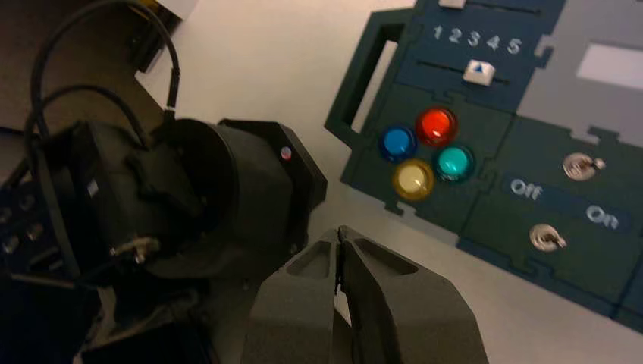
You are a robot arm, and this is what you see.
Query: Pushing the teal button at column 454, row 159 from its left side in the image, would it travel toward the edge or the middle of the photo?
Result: the edge
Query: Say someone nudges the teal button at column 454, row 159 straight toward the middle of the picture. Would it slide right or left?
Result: left
